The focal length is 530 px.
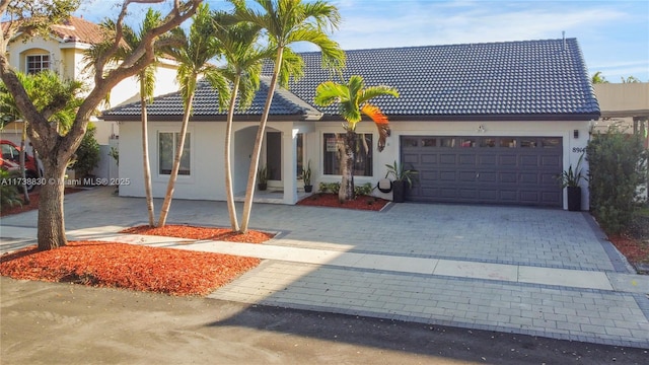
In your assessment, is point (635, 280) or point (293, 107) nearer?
point (635, 280)

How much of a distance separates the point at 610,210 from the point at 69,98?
41.6 feet

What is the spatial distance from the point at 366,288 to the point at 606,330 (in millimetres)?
3240

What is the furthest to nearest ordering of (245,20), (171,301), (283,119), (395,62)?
(395,62)
(283,119)
(245,20)
(171,301)

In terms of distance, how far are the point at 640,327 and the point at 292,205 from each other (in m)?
11.1

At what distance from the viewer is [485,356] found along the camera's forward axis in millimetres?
5602

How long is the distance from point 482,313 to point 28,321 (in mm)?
5776

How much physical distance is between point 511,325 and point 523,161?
1054 centimetres

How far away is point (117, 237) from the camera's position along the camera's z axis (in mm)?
11672

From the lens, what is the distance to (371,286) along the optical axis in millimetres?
8172

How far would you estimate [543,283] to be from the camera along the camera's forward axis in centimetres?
830

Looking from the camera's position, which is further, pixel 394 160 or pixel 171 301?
pixel 394 160

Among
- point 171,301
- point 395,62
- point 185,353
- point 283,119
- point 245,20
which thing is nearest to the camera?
point 185,353

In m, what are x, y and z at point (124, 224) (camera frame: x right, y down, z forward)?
(-5.06, 1.06, 13.37)

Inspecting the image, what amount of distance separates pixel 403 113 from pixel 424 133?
979mm

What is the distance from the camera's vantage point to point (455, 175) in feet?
55.2

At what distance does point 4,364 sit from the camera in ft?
17.5

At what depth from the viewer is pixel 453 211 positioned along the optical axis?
50.5 feet

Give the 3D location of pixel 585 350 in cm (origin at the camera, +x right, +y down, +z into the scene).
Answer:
(286, 184, 579)

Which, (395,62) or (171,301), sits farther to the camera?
(395,62)

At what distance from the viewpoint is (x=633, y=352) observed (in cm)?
573

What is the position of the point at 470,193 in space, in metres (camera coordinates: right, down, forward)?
(4.58, 0.34, 16.67)

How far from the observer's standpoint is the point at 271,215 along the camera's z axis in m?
14.7
